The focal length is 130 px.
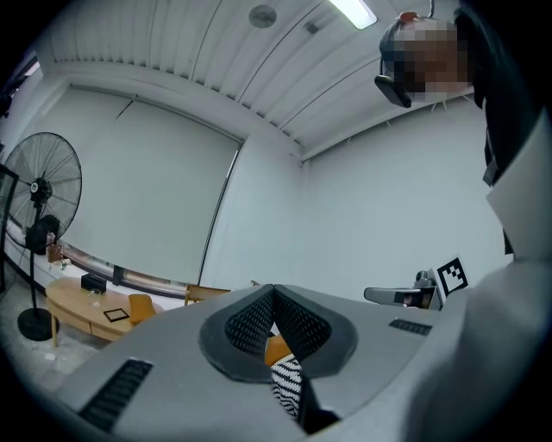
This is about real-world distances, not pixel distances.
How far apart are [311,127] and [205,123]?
55.95 inches

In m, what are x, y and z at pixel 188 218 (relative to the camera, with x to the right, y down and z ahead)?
(-0.848, -0.023, 1.191)

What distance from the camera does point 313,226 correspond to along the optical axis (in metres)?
1.606

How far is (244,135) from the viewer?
155.3 cm

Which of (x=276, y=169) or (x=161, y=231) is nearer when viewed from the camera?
(x=161, y=231)

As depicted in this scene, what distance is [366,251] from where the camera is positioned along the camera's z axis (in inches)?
40.91

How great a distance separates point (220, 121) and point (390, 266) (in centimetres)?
235.4

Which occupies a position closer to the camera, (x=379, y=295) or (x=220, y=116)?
(x=379, y=295)

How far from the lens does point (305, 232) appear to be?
1.669 meters

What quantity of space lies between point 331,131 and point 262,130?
3.142 feet

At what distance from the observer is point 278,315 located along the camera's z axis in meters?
0.094

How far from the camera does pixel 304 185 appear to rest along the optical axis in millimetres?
1908

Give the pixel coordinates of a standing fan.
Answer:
[40, 186]

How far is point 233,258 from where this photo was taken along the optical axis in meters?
1.283

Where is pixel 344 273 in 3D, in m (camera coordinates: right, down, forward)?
(0.708, 0.513, 1.140)

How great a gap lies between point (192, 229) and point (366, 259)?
1.694 metres

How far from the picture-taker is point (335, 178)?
1519 millimetres

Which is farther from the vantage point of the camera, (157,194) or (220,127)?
(220,127)
